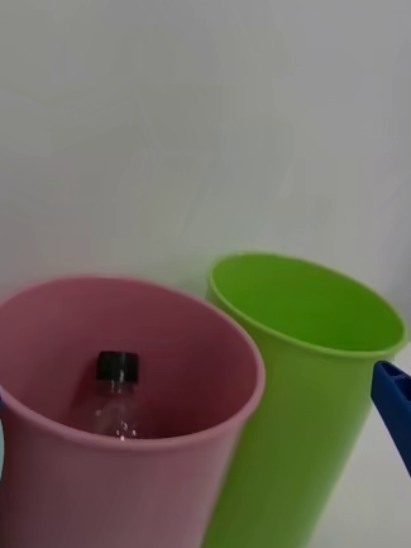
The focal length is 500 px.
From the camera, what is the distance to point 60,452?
223 mm

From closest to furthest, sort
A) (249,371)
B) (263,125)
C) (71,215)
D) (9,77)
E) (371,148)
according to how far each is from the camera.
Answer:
(9,77) < (249,371) < (71,215) < (263,125) < (371,148)

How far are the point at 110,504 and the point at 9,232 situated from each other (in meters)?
0.17

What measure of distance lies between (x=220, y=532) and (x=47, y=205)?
0.977 feet

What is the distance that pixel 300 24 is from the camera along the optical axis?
431mm

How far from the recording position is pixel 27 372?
0.33 m

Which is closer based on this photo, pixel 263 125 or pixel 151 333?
pixel 151 333

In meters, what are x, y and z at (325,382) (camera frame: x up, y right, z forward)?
(-0.074, 0.082, 0.348)

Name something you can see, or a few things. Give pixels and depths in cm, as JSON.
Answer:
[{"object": "bottle", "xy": [115, 396], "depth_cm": 34.8}, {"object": "pink bin", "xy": [115, 542], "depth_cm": 25.3}]

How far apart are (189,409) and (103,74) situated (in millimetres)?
243

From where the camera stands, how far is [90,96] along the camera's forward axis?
1.028 feet

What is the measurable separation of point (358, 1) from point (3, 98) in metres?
0.38

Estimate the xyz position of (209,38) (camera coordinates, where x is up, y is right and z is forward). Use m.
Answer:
(0.178, 0.003, 0.364)

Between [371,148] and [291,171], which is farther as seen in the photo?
[371,148]

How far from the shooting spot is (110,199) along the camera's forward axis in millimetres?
363

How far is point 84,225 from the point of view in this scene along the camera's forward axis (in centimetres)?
35.7

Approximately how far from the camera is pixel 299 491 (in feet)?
1.31

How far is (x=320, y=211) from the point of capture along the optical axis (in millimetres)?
600
